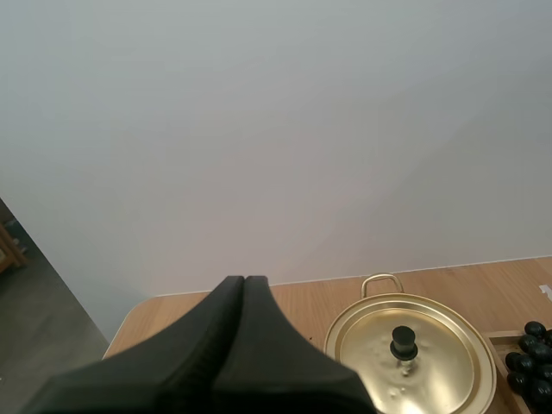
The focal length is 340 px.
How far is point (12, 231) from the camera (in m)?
2.31
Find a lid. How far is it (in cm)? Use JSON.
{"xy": [420, 360], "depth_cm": 34.3}
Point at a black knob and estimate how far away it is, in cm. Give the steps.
Position in the image: (403, 345)
Endpoints: (404, 326), (404, 360)
Apparent size = 360 - 326 = 34 px
Physical size ~ 3.4 cm
Depth = focal length * physical size / apparent size = 340 * 3.4 / 34 = 34.0 cm
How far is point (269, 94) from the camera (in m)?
0.43
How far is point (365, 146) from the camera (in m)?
0.46
